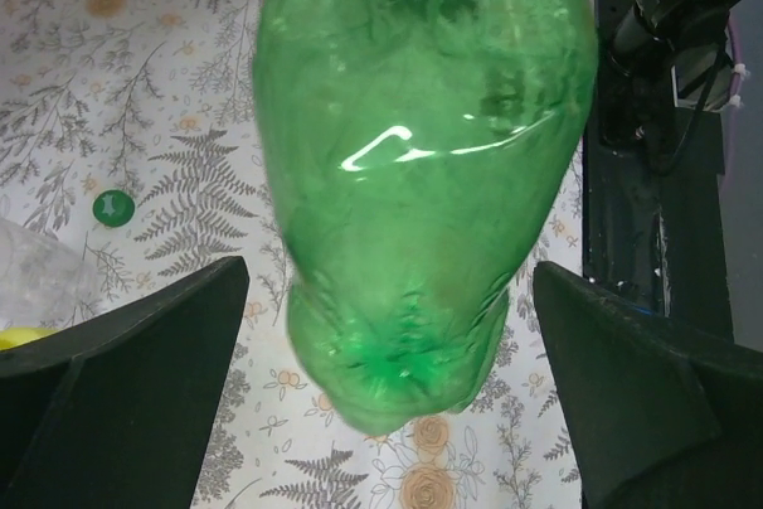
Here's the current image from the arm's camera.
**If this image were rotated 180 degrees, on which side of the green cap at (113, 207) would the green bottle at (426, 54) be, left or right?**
Left

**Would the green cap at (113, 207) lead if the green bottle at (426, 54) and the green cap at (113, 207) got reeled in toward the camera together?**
No

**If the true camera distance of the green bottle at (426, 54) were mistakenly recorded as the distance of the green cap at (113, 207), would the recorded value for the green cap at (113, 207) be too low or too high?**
Too low

